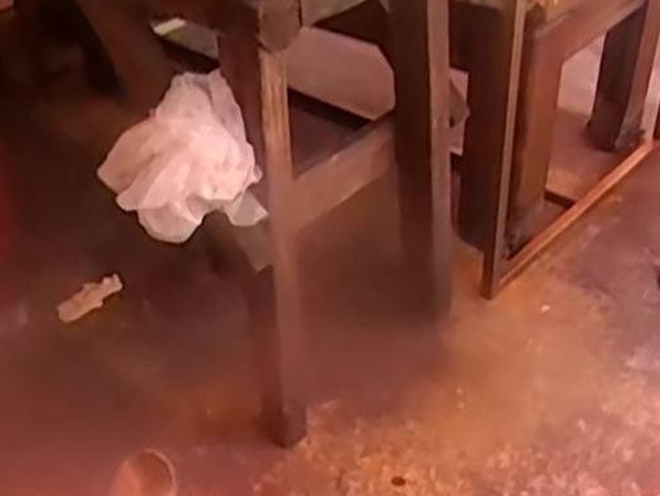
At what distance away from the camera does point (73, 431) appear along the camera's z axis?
118.5cm

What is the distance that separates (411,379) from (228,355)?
0.26 meters

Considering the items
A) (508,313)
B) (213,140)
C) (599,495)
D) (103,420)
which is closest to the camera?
(213,140)

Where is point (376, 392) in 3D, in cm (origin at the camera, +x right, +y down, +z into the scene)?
(6.2, 19.1, 116.9)

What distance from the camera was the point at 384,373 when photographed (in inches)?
46.63

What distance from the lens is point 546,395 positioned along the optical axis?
1171 millimetres

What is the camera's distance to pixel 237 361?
4.099 ft

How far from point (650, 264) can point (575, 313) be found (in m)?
0.20

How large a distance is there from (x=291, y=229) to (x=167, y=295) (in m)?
0.37

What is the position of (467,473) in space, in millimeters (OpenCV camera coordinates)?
(165, 270, 1060)

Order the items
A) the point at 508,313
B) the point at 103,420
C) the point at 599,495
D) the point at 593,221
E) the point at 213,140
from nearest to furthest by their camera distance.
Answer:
the point at 213,140, the point at 599,495, the point at 103,420, the point at 508,313, the point at 593,221

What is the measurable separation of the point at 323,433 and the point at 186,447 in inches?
6.95

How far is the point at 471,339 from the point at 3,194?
2.624ft

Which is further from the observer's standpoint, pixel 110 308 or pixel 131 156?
pixel 110 308

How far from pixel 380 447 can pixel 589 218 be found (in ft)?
1.94

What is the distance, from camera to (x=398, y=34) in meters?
1.09

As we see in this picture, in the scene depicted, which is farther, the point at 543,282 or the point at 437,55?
the point at 543,282

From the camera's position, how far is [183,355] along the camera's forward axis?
1.27m

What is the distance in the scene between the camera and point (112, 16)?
91.1 cm

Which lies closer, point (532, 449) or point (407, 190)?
point (532, 449)

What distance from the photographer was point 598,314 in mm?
1280

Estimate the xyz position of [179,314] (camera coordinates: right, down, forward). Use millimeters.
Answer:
(-219, 97, 1301)

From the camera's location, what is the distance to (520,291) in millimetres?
1332
